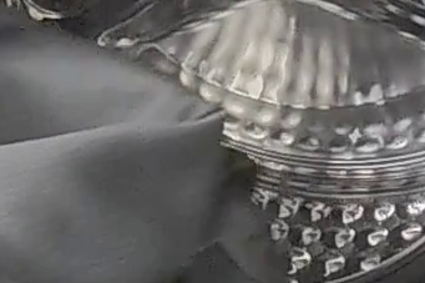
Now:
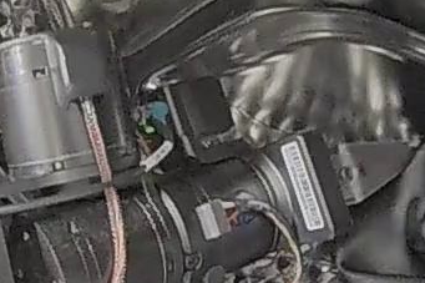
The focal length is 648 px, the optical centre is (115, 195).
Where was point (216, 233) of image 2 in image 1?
moved
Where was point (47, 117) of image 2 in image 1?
moved
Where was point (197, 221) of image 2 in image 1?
moved
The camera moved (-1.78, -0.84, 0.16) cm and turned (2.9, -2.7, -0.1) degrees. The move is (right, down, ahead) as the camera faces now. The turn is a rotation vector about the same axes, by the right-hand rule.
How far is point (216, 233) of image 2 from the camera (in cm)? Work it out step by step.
Same point in image 1: it moved, so can't triangulate
Estimated depth ~ 27.2 cm
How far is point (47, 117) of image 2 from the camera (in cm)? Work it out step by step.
Same point in image 1: it moved, so can't triangulate
Estimated depth ~ 24.4 cm
